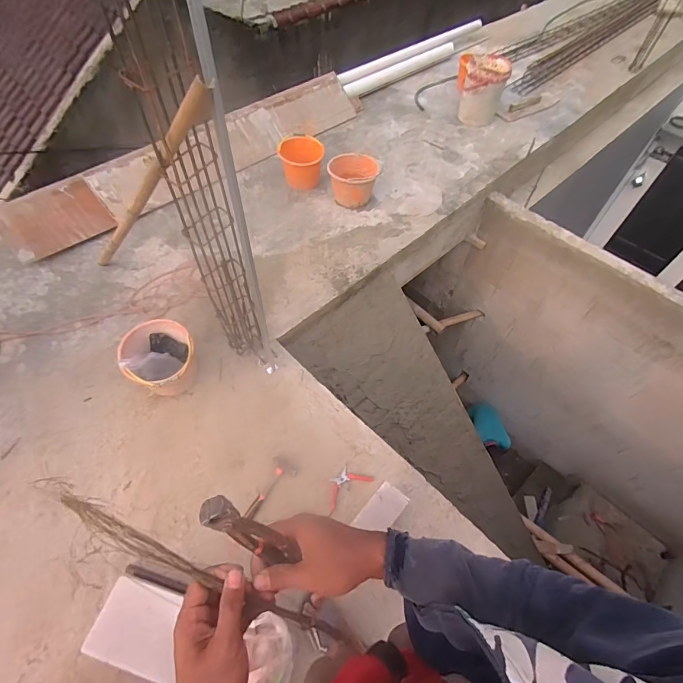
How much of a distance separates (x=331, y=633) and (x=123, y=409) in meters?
1.221

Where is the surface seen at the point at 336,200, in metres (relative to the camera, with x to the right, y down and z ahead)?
(-0.033, -0.914, 2.524)

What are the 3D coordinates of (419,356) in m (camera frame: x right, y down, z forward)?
(0.497, 0.096, 2.470)

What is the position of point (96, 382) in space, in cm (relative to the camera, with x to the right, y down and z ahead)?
(-112.1, 18.8, 178.6)

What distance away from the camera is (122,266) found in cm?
221.5

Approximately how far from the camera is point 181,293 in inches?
83.27

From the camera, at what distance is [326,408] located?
1695 millimetres

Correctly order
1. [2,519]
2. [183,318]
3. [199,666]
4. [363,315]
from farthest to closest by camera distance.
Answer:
[363,315] → [183,318] → [2,519] → [199,666]

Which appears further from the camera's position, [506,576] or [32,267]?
[32,267]

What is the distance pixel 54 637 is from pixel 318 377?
4.652 ft

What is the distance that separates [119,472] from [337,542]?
145.2 centimetres

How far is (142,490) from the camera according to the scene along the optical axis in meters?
1.501

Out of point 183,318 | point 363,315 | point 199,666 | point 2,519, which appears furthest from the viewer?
point 363,315

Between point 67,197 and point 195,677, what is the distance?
2682 mm

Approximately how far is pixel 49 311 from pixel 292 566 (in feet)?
7.313

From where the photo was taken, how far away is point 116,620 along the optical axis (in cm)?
125.5

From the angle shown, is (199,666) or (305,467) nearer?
(199,666)

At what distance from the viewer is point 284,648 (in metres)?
1.138

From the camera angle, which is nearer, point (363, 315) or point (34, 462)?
point (34, 462)

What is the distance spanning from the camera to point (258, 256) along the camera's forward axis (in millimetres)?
2219

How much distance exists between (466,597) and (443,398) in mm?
2296

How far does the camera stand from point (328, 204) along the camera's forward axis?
2558 millimetres

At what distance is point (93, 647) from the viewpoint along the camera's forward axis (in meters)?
1.212
